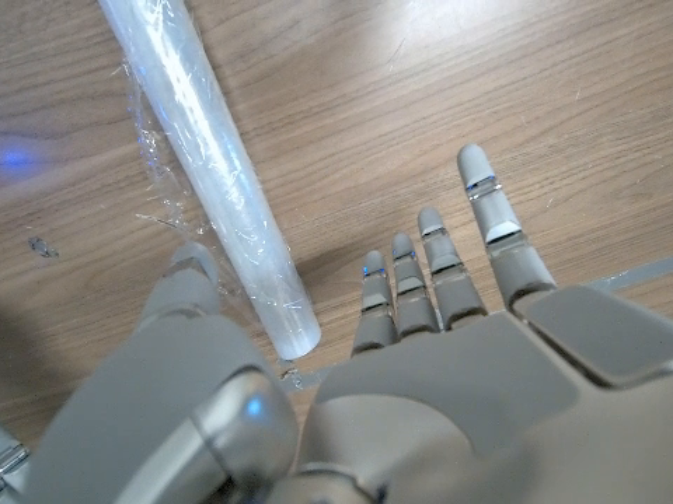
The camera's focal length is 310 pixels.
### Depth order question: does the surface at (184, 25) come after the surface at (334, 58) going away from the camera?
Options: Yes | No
No

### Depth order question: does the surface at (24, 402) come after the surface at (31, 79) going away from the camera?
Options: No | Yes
Yes

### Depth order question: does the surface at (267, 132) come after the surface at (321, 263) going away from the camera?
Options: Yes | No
No

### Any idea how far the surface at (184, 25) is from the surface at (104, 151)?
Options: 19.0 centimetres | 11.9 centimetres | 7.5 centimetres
11.9 centimetres

